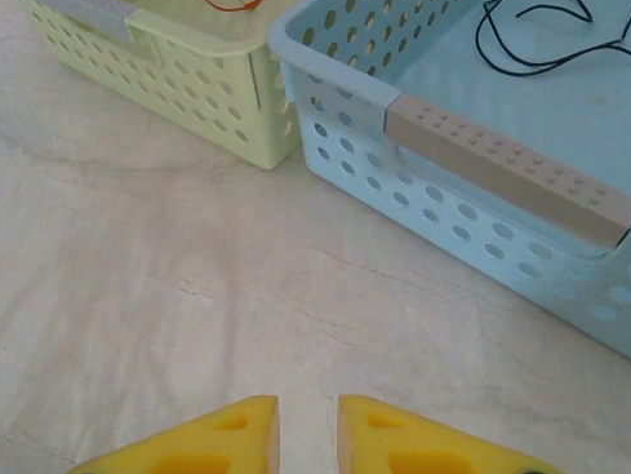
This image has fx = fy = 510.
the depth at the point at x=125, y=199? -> Approximately 263 millimeters
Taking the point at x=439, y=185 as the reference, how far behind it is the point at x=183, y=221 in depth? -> Approximately 57 millimeters
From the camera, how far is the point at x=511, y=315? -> Approximately 214 millimeters
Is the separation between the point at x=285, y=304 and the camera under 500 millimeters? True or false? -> True
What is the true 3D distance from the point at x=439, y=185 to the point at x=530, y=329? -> Approximately 72 millimeters
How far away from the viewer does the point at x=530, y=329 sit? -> Approximately 210 millimeters
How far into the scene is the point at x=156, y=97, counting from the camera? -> Approximately 275 millimeters
